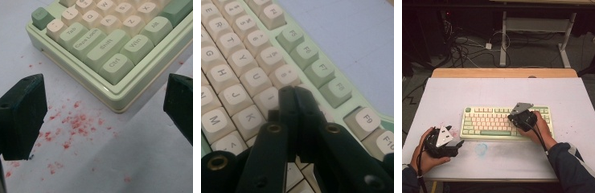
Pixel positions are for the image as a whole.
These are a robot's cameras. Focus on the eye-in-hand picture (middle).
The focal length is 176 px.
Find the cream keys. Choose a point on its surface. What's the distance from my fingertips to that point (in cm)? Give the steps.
Where the fingertips would meet: at (292, 106), depth ~ 11.2 cm
Cream keys: at (245, 80), depth ~ 12.0 cm
Ahead = object depth - fingertip depth = 12.0 - 11.2 = 0.8 cm
Right of the fingertips ~ -3.1 cm
Down from the fingertips ~ -1.7 cm
Distance = sqrt(ahead**2 + right**2 + down**2) = sqrt(0.8**2 + (-3.1)**2 + (-1.7)**2) = 3.6 cm
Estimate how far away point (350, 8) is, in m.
0.24
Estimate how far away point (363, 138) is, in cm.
11.5
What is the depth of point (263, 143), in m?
0.06
